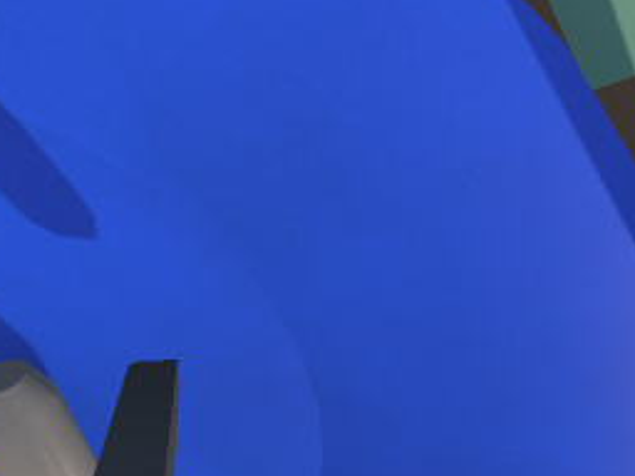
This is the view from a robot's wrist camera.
Prompt: How far away does the USB stick at 23,445 sit from the point where this was shot? In millimeters, please. Answer in a sentence.
Response: The USB stick at 23,445 is at a depth of 121 millimetres.

Prompt: The plate at 88,169 is how far from the camera? In millimeters, please. Answer in a sentence.
Response: Judging by eye, the plate at 88,169 is 105 millimetres from the camera.

Prompt: Tell me the distance between the camera and the spot at 204,112. In millimeters, please. Answer in a sentence.
Response: The estimated depth of the spot at 204,112 from the camera is 95 millimetres.

Prompt: I need to know: is the spot at 549,226 nearer the camera than the spot at 284,440 is? Reply YES or NO.
Response: YES.

Prompt: How far off is the spot at 306,370 from whoever took this picture? In millimeters, please. Answer in a sentence.
Response: The estimated depth of the spot at 306,370 from the camera is 127 millimetres.

Prompt: What depth would a depth sensor at the camera report for the spot at 150,167? In millimeters, please. Answer in a sentence.
Response: The camera is separated from the spot at 150,167 by 104 millimetres.

Prompt: From the camera, how far is the spot at 8,83? In millimeters, please. Answer in a sentence.
Response: From the lens, the spot at 8,83 is about 95 millimetres away.

Prompt: I'd like the distance from the camera to the spot at 551,21. In millimeters, please. Answer in a sentence.
Response: Looking through the camera, the spot at 551,21 is about 100 millimetres away.

